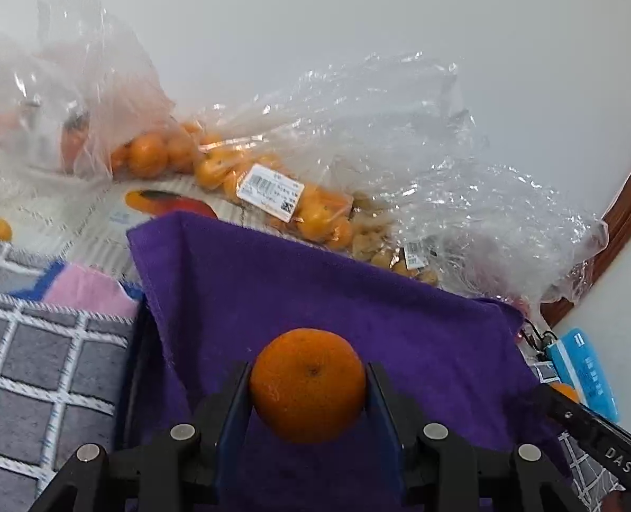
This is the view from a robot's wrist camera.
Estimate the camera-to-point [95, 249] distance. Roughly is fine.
18 cm

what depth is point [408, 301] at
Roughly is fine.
27 cm

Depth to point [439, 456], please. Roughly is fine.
6 cm

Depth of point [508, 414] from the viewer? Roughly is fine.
23 cm

